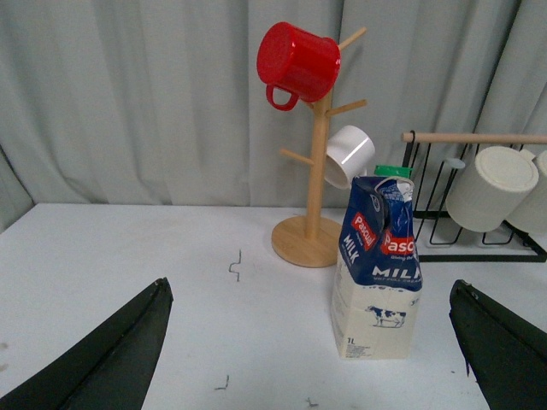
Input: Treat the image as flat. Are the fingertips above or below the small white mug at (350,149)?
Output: Below.
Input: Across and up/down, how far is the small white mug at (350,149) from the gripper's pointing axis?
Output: Right by 3.9 in / down by 3.7 in.
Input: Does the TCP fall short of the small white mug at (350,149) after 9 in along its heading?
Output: Yep.
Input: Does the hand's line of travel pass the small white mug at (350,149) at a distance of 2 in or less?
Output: Nope.
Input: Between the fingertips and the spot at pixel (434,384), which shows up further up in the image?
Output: The fingertips.
